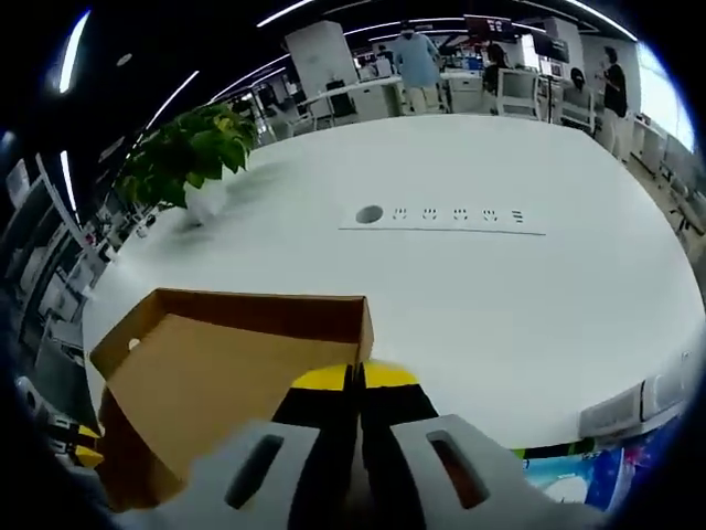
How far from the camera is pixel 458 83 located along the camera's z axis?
5.889 ft

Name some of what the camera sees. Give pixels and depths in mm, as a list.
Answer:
- lid (237, 364): 169 mm

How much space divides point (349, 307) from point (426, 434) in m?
0.109

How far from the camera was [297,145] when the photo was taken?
31.77 inches

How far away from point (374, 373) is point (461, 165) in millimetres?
444

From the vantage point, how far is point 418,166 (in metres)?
0.435

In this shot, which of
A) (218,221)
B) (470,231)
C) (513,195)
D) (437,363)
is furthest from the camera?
(218,221)

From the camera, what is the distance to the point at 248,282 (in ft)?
1.098

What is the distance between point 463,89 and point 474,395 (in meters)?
2.822

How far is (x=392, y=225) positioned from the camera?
33.1cm

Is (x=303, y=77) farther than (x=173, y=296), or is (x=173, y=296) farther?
(x=303, y=77)

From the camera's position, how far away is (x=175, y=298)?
22.2 cm

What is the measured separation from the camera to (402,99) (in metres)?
2.616

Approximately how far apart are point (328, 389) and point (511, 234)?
296 mm

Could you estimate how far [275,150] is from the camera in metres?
0.865

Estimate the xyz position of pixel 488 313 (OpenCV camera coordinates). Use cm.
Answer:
(13.6, 5.3, 20.5)

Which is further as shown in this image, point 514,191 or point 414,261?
point 514,191

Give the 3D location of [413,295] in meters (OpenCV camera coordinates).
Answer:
(0.064, 0.037, 0.246)
